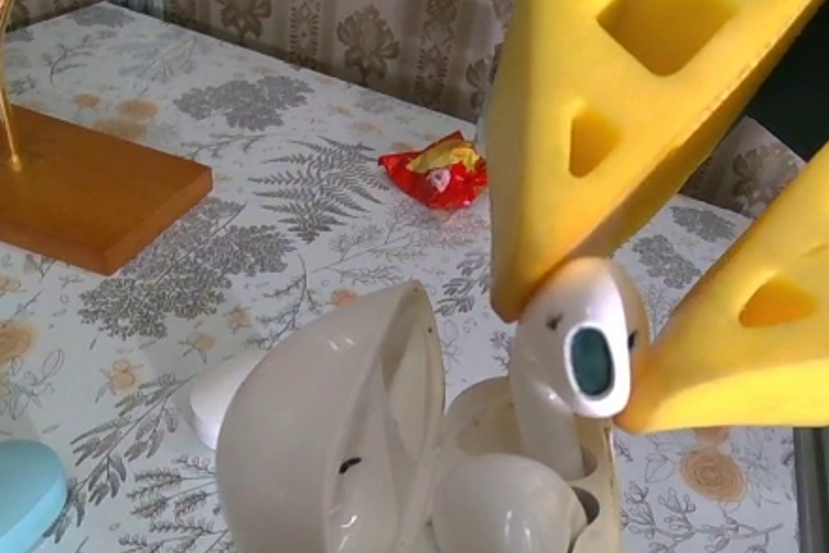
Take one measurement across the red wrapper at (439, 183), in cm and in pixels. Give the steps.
Actual span ≈ 5.2 cm
Edge pixels: (428, 147), (448, 210)
Span in the image = √((448 − 428)² + (210 − 147)²) = 66 px
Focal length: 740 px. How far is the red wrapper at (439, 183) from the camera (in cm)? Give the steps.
Depth = focal length × actual span ÷ span in the image = 740 × 5.2 ÷ 66 = 58.3 cm
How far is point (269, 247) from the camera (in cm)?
49.2
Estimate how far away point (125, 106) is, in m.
0.586
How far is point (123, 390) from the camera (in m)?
0.375
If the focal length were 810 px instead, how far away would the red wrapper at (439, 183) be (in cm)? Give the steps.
Depth = focal length × actual span ÷ span in the image = 810 × 5.2 ÷ 66 = 63.8 cm
